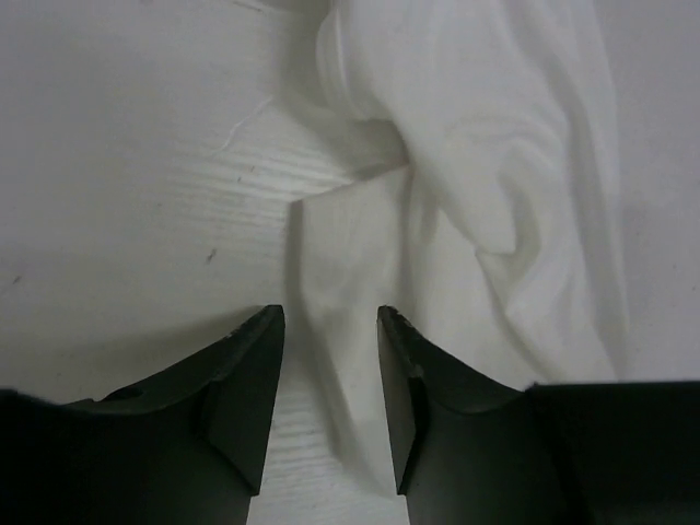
Operator: How much distance separates the camera from the point at column 311, row 363, in cm? No need to be exact.
Robot: 16 centimeters
Operator: At which pixel can you see the white fabric, and how far away, in cm?
Robot: column 350, row 275, 17 centimeters
Operator: Distance of the point at column 411, row 60 from the lens, in cm? No need to be exact.
Robot: 16 centimeters
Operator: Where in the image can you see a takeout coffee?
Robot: There isn't a takeout coffee in this view.
